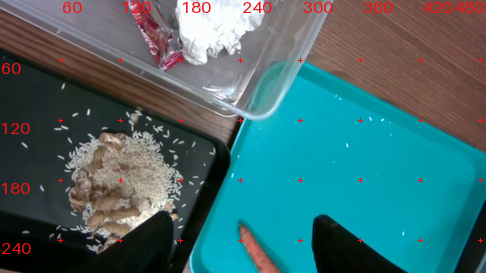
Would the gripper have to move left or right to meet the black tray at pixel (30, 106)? left
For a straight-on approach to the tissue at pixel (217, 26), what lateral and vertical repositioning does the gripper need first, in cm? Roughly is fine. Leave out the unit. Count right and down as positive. (-3, -6)
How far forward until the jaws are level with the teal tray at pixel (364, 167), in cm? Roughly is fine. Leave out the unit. 22
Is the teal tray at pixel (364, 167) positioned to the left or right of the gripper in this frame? right
